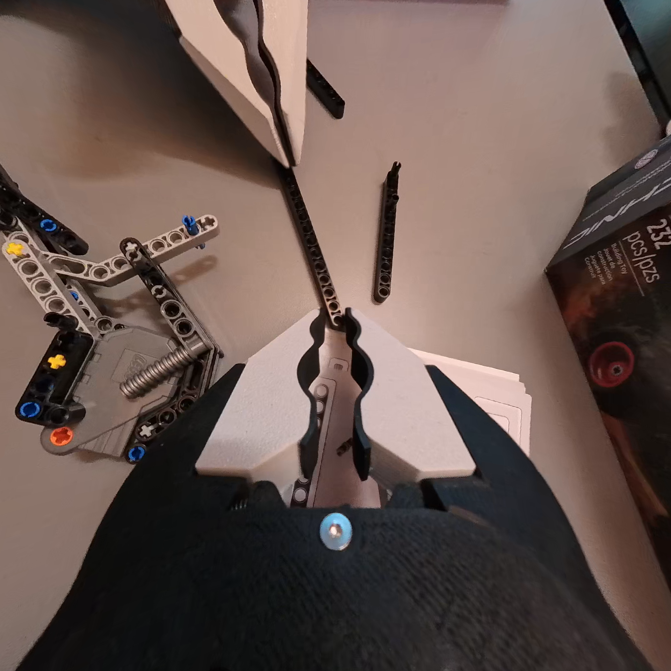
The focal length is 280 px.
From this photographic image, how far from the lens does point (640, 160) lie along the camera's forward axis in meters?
0.176

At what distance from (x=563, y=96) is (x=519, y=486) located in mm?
323

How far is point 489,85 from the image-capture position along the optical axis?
0.223 metres

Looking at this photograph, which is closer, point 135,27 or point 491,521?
point 491,521

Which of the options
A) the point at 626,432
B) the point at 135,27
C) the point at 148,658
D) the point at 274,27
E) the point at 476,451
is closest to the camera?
the point at 148,658

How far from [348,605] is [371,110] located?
0.832 ft

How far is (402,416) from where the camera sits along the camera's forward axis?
0.249 ft

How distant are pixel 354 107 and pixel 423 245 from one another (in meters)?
0.113

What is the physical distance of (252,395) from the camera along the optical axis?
0.082 meters

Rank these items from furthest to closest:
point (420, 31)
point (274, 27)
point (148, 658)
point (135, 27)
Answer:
point (420, 31) > point (135, 27) > point (274, 27) > point (148, 658)

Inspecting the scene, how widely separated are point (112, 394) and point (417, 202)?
0.627 feet

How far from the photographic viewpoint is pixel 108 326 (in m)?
0.118

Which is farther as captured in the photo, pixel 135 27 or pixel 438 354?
pixel 135 27

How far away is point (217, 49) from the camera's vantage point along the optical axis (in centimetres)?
12.4

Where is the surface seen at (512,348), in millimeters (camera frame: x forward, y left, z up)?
(168, -105, -8)

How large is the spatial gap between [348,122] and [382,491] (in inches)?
8.98

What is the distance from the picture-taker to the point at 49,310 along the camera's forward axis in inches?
4.00

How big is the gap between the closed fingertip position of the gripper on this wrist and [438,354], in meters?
0.064

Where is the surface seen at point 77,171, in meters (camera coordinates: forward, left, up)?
(0.156, 0.143, 0.091)

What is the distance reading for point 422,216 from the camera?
7.17 inches

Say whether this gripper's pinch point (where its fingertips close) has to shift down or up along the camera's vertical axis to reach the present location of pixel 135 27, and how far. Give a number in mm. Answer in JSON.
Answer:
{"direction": "up", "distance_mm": 189}

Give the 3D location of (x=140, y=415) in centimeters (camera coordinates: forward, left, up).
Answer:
(10.5, 7.2, -3.0)

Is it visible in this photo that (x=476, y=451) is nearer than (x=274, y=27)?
Yes

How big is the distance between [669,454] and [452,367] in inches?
4.14

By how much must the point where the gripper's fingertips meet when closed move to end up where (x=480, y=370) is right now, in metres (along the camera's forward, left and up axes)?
(0.008, -0.083, -0.035)

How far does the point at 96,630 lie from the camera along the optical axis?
3.9 cm

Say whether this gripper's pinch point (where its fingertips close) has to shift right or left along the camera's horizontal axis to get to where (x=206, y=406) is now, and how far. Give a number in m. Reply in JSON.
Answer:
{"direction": "left", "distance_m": 0.036}
